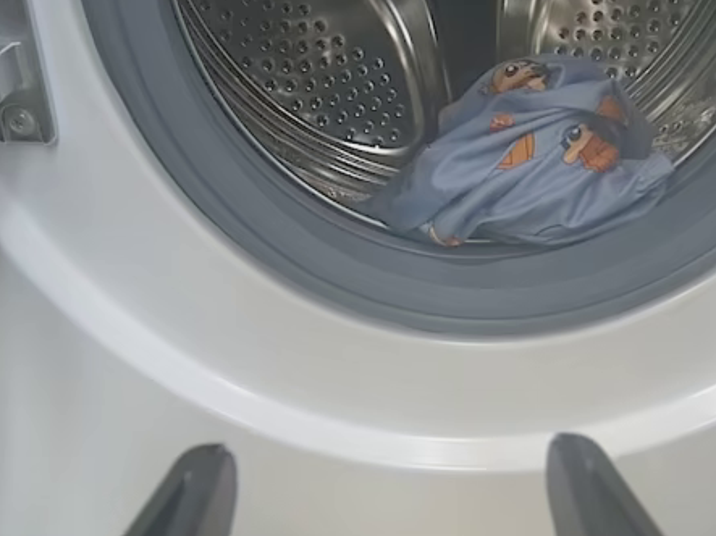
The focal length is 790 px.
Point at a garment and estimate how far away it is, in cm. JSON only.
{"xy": [537, 173], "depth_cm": 39.7}
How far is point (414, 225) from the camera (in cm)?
42.2
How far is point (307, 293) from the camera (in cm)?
37.2
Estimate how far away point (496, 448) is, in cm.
42.2
